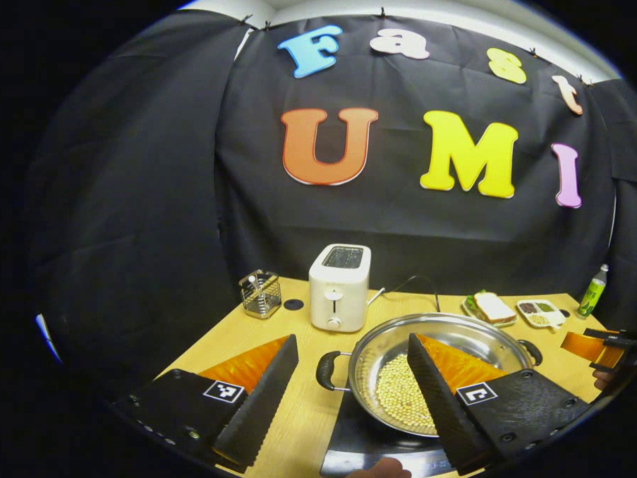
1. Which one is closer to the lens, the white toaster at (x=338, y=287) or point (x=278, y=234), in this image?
the white toaster at (x=338, y=287)
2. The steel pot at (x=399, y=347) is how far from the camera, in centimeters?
30.1 centimeters
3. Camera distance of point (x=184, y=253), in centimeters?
63.1 centimeters
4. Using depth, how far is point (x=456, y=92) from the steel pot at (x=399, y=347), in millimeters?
820 millimeters
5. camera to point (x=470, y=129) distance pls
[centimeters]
50.9 centimeters
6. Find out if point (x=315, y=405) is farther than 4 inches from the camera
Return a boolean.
true
